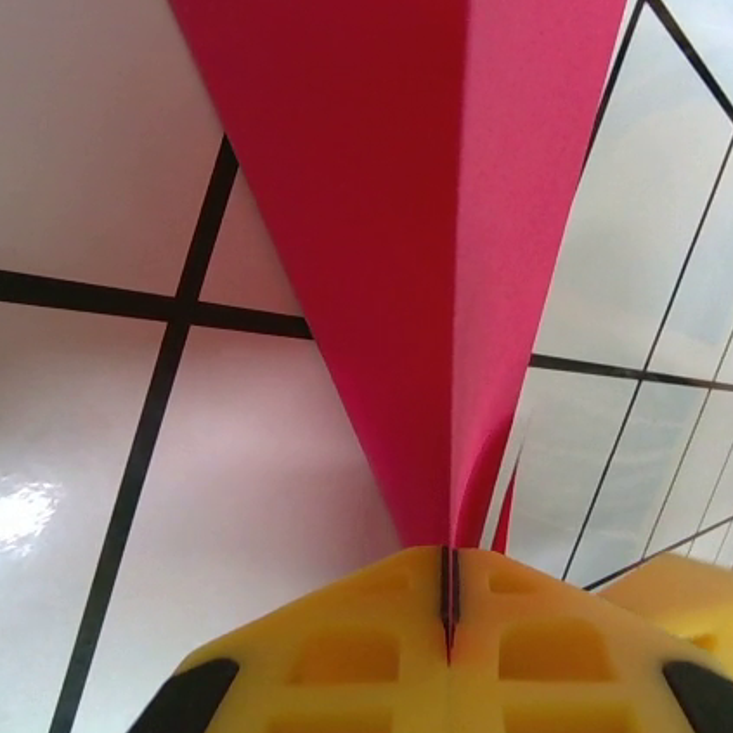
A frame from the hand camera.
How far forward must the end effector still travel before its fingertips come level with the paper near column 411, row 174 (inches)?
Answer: ~1.9 inches
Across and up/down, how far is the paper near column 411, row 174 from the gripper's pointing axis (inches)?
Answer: left by 0.3 inches / up by 1.8 inches
